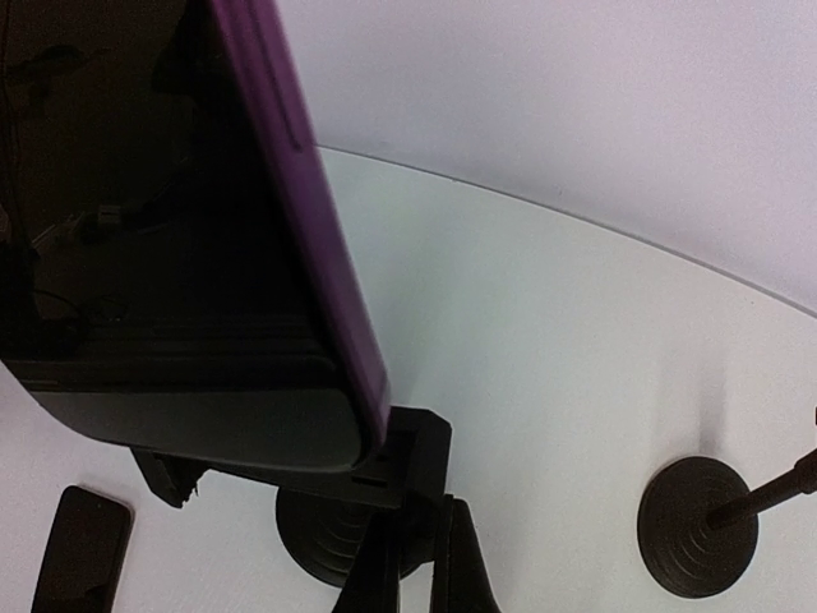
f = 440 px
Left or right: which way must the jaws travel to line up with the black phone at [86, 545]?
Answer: That's left.
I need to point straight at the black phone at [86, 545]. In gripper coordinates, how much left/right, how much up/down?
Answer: Move the gripper 23 centimeters to the left and 18 centimeters down.
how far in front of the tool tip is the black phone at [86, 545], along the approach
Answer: Approximately 8 centimeters.
